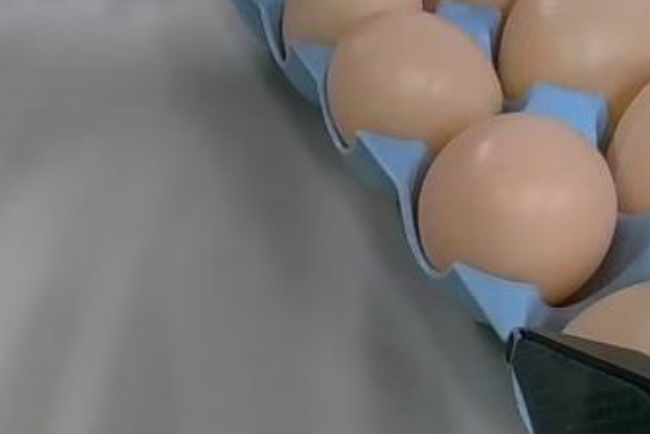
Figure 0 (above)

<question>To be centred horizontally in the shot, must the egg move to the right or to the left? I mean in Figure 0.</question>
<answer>Left</answer>
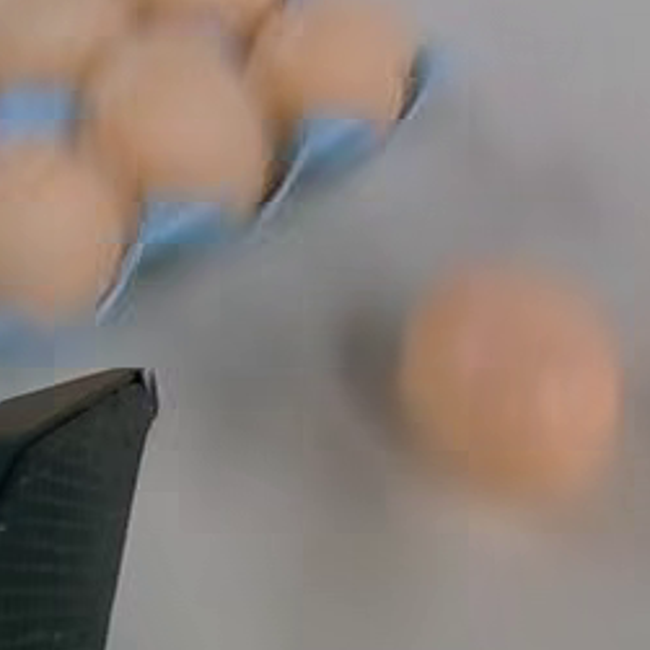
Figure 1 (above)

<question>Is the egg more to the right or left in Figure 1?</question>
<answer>Right</answer>
